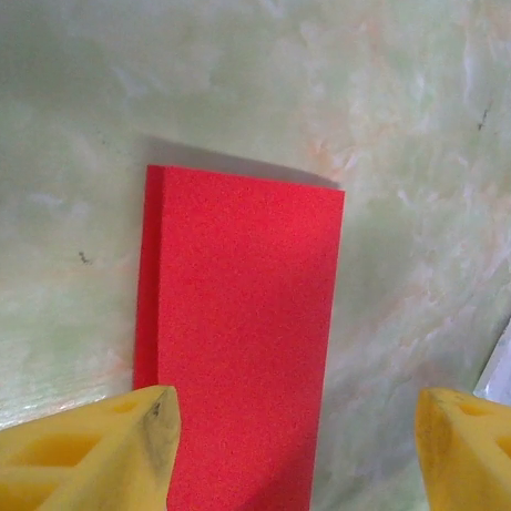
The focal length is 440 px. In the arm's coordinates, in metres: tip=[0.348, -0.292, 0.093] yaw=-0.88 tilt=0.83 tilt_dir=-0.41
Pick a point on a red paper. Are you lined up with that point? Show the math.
Red paper: pixel (243, 249)
Where the gripper would land if lowered vertically: (149, 306)
Error right in the picture ≈ 0.037 m
Error up in the picture ≈ 0.015 m
Picture right, in the arm's axes = (cos(yaw), sin(yaw)) = (cos(-0.88), sin(-0.88)) = (0.637, -0.771)
Picture up, in the arm's axes = (-sin(yaw), cos(yaw)) = (0.771, 0.637)
Move = error right · picture right + error up · picture up = 0.037 · (0.637, -0.771) + 0.015 · (0.771, 0.637) = (0.035, -0.019) m
Target = tip + move = (0.348, -0.292) + (0.035, -0.019) = (0.383, -0.311) m
Distance to move = √(0.035² + (-0.019)²) = 0.040 m
Lined up (within 0.02 m)? 0.040 ≥ 0.02, so no
